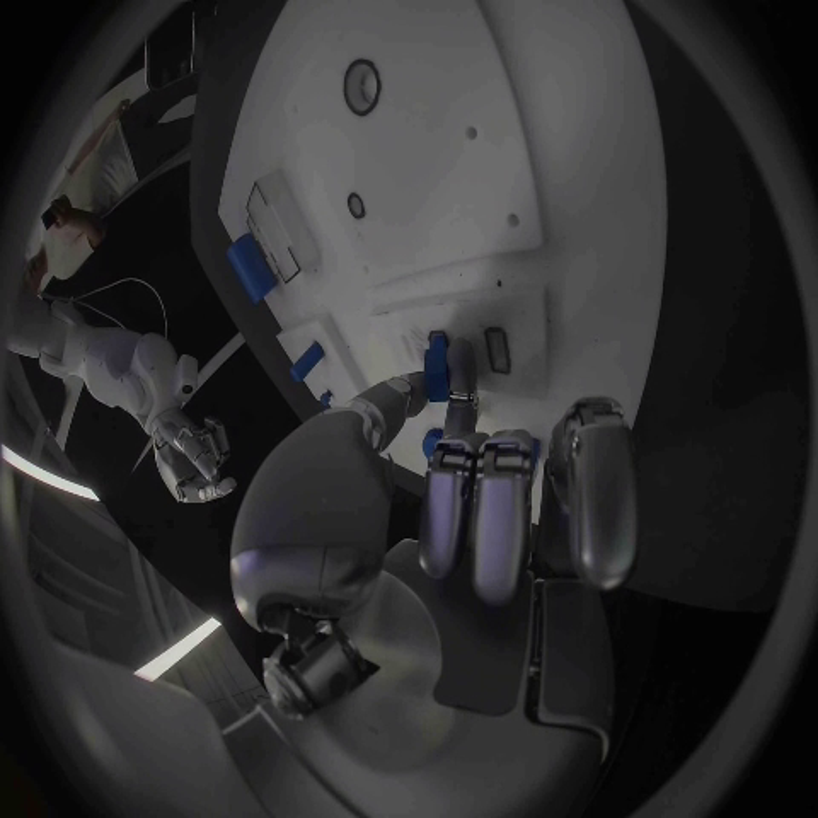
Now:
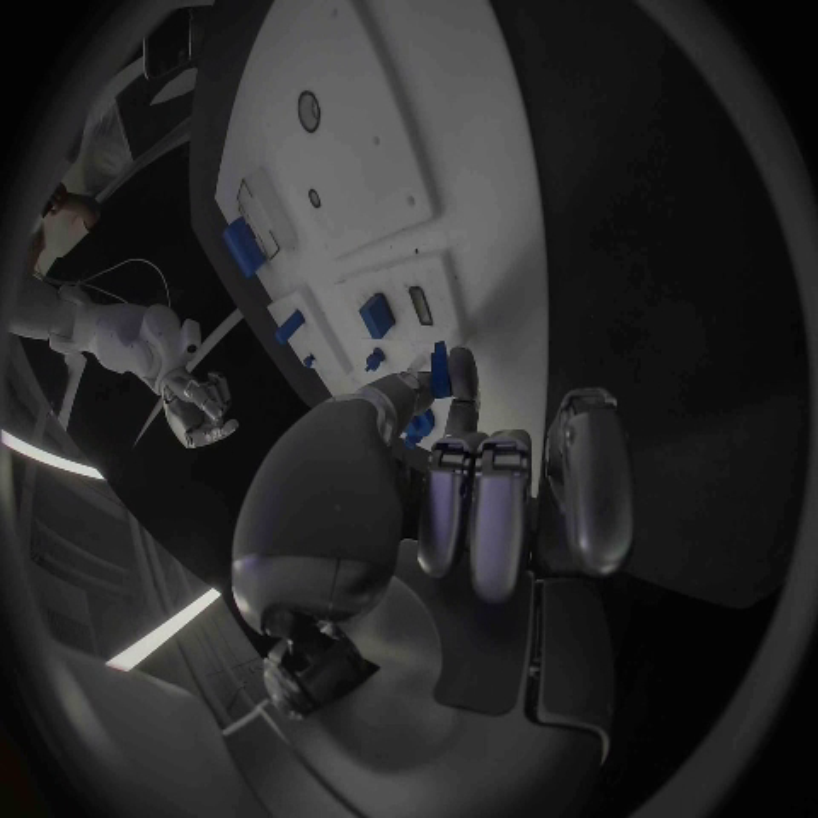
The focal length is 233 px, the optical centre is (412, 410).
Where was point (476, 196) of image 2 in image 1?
[593, 229]
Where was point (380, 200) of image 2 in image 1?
[464, 213]
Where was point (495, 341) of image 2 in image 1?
[580, 393]
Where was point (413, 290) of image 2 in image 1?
[491, 332]
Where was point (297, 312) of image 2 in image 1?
[315, 345]
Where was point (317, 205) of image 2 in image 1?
[360, 215]
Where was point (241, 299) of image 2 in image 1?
[244, 325]
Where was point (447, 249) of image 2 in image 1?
[544, 285]
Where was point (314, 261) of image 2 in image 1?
[342, 286]
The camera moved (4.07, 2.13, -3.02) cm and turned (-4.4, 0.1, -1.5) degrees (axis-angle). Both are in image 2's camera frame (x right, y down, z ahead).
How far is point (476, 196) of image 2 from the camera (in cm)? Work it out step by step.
Match in image 1: (593, 229)
Lens distortion: too large to triangulate
Estimated depth: about 8.8 cm
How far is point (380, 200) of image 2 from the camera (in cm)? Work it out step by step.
Match in image 1: (464, 213)
Lens distortion: too large to triangulate
Estimated depth: about 10.7 cm
